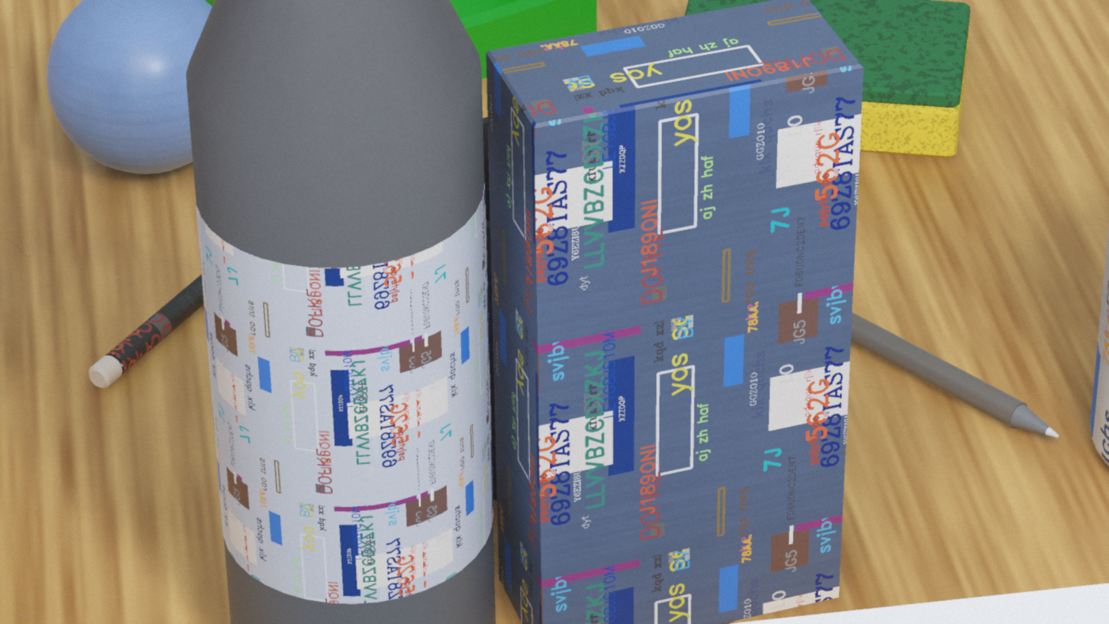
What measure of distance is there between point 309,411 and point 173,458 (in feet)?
0.547

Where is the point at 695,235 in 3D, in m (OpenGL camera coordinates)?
(0.037, 0.020, -0.917)

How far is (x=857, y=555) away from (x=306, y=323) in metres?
0.213

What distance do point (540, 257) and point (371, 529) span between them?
0.293 ft

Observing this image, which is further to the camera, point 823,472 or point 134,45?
point 134,45

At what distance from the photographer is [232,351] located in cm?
91.2

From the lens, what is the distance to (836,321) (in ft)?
3.113

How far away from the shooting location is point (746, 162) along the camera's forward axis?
910 millimetres

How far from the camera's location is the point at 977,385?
1078 mm

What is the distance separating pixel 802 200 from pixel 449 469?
0.390ft

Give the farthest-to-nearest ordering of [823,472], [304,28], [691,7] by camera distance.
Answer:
[691,7] > [823,472] > [304,28]

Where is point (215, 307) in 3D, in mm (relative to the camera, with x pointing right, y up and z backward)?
(-89, 1, -912)

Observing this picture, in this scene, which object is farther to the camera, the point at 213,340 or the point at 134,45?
the point at 134,45

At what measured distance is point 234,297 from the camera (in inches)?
35.45

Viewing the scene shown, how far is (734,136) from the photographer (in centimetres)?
90.4

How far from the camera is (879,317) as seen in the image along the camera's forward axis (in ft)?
3.689

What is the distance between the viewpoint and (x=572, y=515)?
3.137ft
